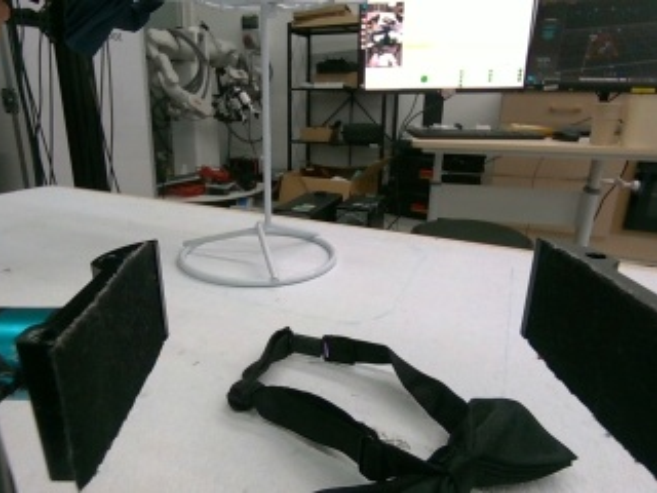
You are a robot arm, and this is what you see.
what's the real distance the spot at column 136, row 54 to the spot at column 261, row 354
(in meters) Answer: 2.56 m
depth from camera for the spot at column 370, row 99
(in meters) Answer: 3.24 m
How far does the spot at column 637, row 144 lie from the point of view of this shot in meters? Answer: 1.32 m
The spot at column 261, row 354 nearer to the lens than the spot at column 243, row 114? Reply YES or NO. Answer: YES
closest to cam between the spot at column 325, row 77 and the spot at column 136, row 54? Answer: the spot at column 136, row 54
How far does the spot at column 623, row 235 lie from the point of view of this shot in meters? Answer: 2.31 m
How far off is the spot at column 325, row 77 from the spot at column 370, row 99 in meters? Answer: 0.36 m
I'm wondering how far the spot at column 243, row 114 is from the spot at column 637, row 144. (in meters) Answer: 2.32 m
